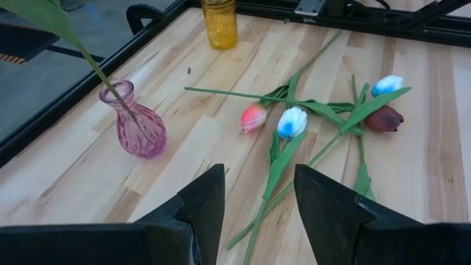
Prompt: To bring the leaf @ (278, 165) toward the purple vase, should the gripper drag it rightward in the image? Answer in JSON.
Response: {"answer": "no"}

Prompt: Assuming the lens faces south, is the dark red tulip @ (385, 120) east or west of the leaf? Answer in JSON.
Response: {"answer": "west"}

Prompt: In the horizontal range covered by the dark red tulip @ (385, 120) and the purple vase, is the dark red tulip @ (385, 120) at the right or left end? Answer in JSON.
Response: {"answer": "right"}

